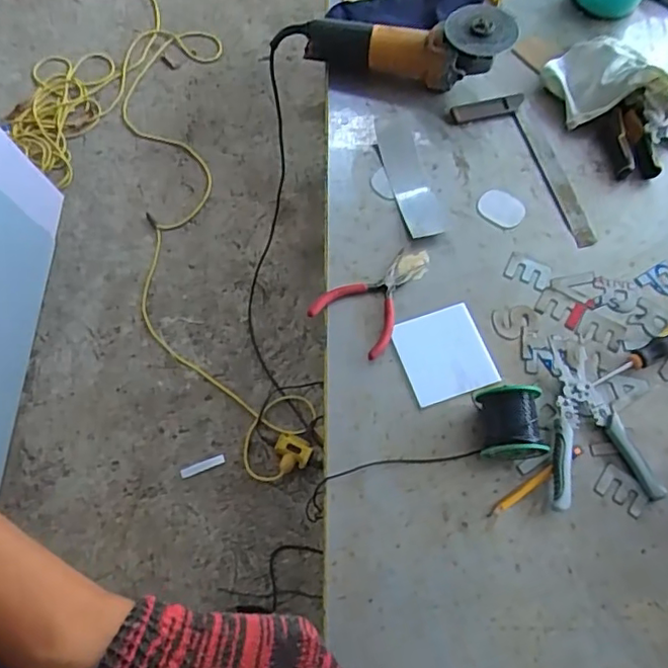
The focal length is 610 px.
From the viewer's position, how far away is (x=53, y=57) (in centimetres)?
177.7

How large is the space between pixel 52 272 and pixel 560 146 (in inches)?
49.25

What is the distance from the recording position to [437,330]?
0.743 m

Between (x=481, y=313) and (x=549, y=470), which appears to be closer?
(x=549, y=470)

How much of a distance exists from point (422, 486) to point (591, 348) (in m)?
0.269

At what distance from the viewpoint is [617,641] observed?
611mm

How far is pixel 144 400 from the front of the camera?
1457 mm

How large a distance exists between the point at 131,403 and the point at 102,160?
2.343 ft

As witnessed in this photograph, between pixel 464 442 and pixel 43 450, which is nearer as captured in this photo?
pixel 464 442

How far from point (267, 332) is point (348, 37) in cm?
80.9

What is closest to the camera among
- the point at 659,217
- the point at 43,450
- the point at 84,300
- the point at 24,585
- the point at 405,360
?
the point at 24,585

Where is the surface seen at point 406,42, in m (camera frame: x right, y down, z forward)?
(0.101, -0.408, 0.858)

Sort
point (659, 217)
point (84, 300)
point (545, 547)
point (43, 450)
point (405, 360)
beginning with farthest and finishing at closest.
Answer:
point (84, 300) → point (43, 450) → point (659, 217) → point (405, 360) → point (545, 547)

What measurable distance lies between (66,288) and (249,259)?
0.466 metres

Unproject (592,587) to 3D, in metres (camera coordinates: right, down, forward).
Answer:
(0.265, 0.260, 0.630)

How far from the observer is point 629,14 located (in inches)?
38.78

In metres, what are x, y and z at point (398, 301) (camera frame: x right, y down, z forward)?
(0.079, -0.040, 0.751)

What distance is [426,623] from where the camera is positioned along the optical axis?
0.615 metres

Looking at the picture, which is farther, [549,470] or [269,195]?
[269,195]

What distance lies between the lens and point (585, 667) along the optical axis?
1.974 feet

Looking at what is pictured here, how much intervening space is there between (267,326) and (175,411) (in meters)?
0.304

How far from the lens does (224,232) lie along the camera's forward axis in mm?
1655

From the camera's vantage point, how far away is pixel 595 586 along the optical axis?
63.1cm
